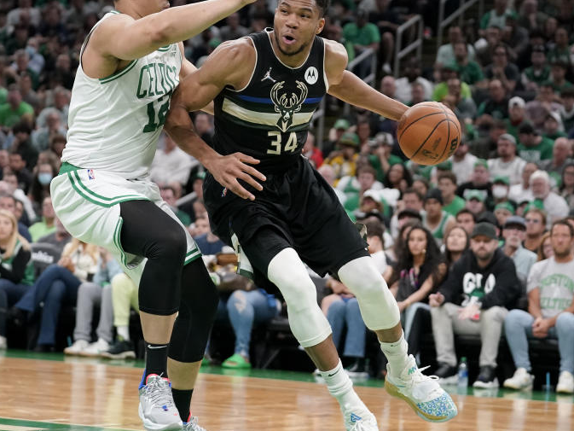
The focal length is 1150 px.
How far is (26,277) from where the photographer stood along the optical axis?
11626 mm

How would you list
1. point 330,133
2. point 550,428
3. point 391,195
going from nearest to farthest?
point 550,428 < point 391,195 < point 330,133

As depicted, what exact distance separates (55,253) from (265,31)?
6879mm

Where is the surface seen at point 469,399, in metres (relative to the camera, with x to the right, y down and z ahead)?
(1.31, 1.32, 8.27)

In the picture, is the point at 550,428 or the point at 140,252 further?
the point at 550,428

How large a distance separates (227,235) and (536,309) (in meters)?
4.92

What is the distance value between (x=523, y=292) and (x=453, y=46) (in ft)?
19.9

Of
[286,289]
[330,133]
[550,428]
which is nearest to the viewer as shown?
[286,289]

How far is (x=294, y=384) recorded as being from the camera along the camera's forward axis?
8.95m

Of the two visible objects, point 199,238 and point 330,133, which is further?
point 330,133

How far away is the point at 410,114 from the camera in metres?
5.65

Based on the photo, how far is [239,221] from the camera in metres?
5.21

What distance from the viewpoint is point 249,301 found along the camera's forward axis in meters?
10.3

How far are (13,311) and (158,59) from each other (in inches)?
270

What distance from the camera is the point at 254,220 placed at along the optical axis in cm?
513

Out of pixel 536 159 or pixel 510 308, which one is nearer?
pixel 510 308

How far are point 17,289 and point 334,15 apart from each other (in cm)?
725

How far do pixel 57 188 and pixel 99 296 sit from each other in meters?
5.99

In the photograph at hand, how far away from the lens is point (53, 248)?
1168 centimetres

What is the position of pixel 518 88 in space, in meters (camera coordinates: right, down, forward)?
(2.89, -1.59, 14.39)

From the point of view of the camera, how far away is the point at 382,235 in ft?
34.4

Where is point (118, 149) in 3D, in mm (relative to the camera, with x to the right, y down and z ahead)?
(-762, -298, 5175)

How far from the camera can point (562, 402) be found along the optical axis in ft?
27.5
